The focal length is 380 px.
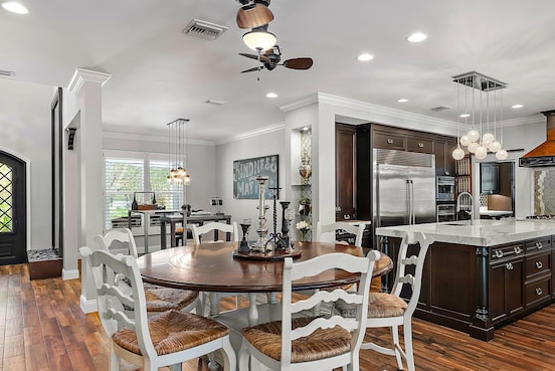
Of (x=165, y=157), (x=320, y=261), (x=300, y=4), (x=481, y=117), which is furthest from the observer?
(x=165, y=157)

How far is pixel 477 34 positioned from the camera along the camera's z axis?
3.18 m

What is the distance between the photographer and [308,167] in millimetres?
5684

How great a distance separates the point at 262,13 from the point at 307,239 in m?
3.85

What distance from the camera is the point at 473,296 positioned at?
3304 millimetres

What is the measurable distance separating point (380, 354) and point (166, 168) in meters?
7.30

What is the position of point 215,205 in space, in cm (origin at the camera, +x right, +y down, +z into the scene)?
(-156, 51, 967)

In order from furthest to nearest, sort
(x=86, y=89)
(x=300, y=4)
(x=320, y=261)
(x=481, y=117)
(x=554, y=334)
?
(x=481, y=117), (x=86, y=89), (x=554, y=334), (x=300, y=4), (x=320, y=261)

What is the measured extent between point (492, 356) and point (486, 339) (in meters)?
0.31

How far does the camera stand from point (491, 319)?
10.6ft

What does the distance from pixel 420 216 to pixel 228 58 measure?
168 inches

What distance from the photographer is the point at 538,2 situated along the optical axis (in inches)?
104

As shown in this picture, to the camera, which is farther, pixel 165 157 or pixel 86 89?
pixel 165 157

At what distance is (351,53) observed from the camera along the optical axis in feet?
12.0

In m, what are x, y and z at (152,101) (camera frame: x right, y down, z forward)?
(-1.82, -1.23, 5.64)

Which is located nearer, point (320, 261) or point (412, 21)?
point (320, 261)

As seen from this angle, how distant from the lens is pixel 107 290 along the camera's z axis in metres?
1.89

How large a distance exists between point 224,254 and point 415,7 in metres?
2.27

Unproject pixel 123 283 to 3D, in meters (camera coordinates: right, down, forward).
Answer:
(-1.83, 1.16, 4.56)

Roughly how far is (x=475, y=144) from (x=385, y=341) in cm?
248

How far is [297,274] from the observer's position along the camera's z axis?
5.26 ft

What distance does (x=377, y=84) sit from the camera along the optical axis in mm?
4668

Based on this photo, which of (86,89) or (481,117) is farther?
(481,117)
